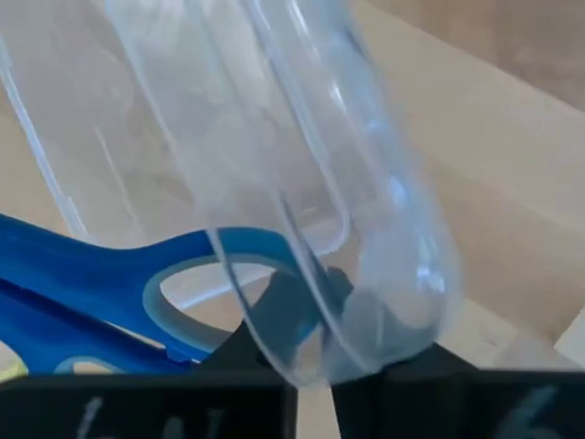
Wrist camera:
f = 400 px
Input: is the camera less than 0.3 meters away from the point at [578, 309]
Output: yep
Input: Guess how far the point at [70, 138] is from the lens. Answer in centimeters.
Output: approx. 22.7 centimeters
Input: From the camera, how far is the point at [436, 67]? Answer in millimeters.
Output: approx. 182 millimeters
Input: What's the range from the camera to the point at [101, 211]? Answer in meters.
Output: approx. 0.229 meters
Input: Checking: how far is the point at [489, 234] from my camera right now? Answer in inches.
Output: approx. 7.4 inches
